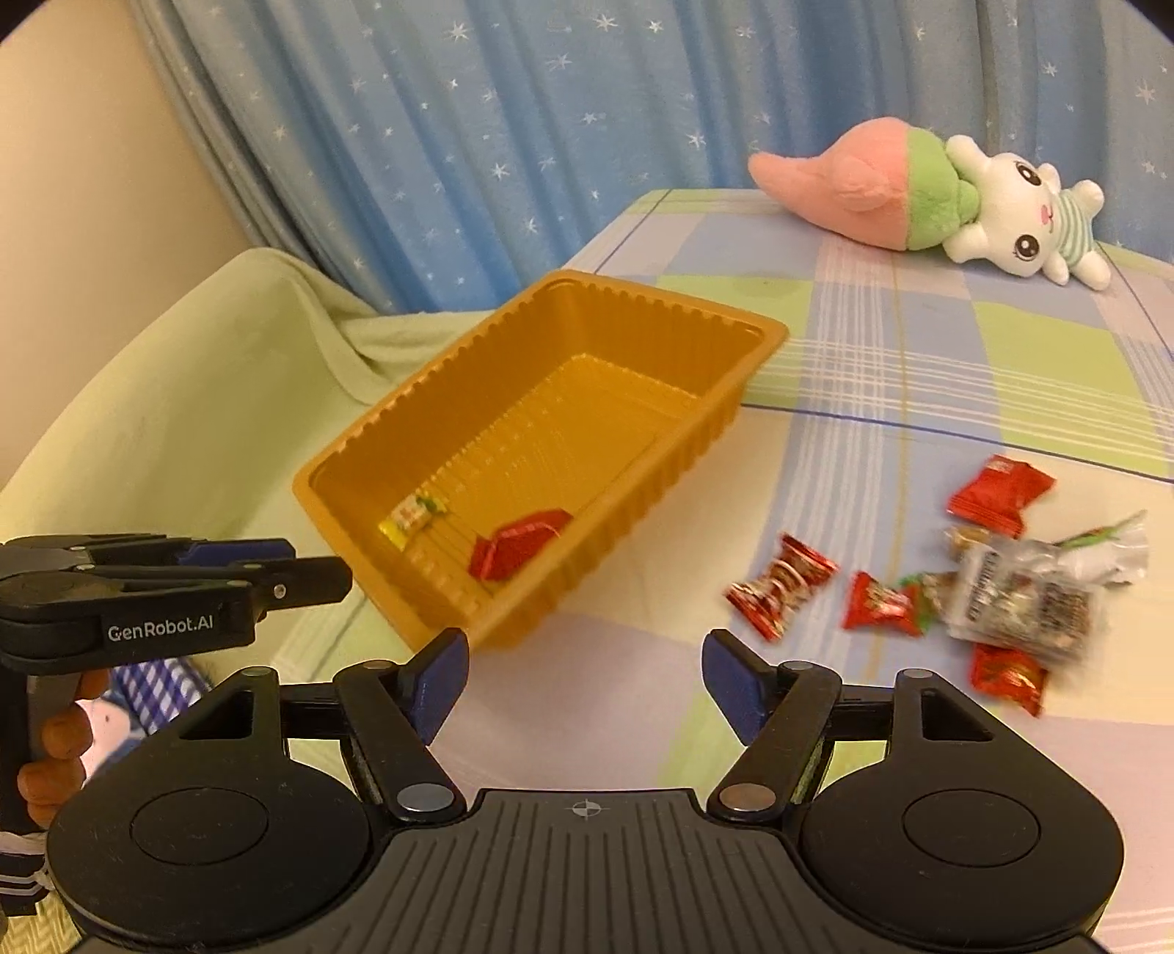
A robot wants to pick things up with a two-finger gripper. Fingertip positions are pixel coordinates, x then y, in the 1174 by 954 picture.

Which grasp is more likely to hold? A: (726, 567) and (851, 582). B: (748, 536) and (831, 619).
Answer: B

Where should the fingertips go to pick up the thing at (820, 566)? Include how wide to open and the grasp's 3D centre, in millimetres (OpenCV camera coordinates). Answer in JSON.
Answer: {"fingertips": [[726, 633], [831, 544]], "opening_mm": 76, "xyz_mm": [100, 40, 266]}

